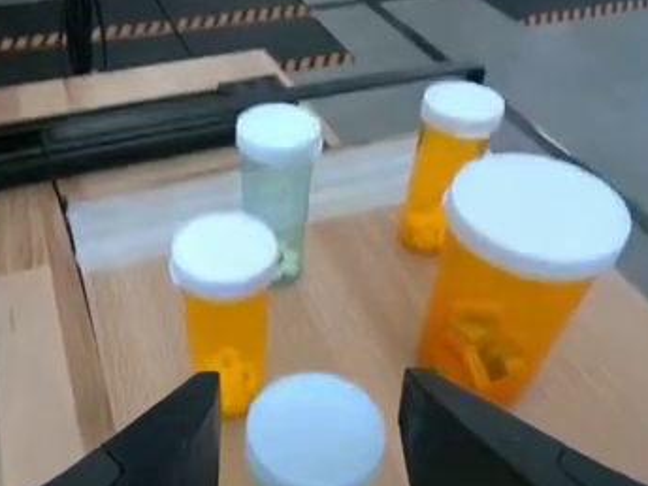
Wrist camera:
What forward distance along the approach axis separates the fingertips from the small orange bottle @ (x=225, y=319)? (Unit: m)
Around 0.048 m to go.

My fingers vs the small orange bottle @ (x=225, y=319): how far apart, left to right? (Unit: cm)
1.9 cm left, more or less.

